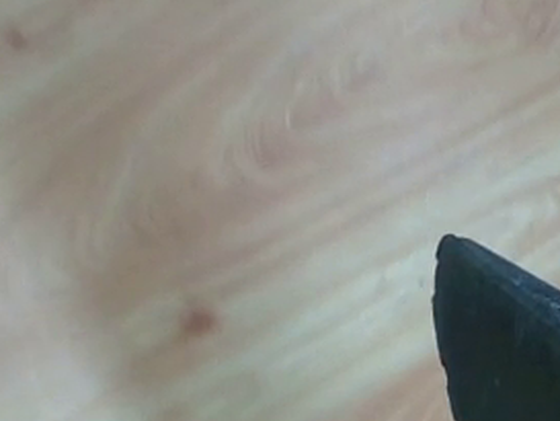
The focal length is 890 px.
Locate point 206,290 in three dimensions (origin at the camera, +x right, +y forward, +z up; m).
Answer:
(-0.033, 0.383, -0.034)

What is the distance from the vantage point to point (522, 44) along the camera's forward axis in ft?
1.313

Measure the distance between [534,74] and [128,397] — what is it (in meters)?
0.227

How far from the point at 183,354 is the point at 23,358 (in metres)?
0.068

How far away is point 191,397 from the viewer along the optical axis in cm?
38.8

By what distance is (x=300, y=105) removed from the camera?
1.253 feet

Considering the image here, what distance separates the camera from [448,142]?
0.399 metres

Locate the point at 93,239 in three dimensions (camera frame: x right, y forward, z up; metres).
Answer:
(-0.079, 0.370, -0.012)

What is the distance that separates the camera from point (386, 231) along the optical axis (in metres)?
0.398

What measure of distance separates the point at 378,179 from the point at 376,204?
0.035 ft

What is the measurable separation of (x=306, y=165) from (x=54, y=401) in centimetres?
14.7

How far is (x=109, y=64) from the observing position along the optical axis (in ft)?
1.186

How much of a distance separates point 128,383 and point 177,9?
6.30 inches

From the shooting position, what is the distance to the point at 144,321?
0.379 m

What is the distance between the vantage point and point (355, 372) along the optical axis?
1.323ft

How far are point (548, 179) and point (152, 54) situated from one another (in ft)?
0.609

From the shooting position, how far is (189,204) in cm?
37.7

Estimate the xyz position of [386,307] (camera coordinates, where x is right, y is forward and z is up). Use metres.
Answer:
(0.046, 0.402, -0.042)
